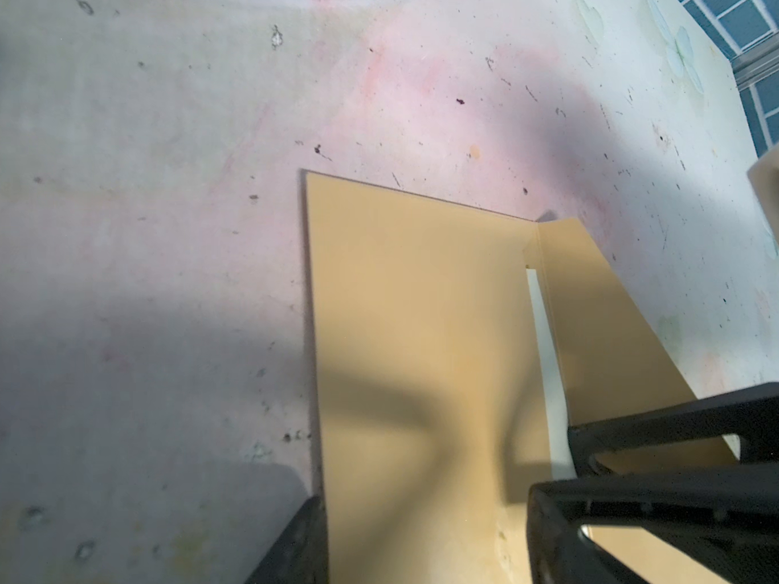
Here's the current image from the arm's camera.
Q1. I'm teleoperating. How do I nudge the gripper in its own frame to get to the long tan kraft-paper envelope at pixel (429, 369)?
A1. Approximately 3 mm to the right, 10 mm up and 40 mm forward.

